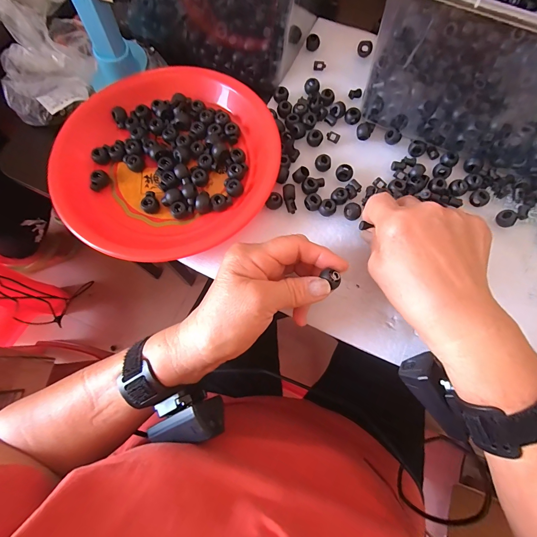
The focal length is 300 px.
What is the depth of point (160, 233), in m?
0.29
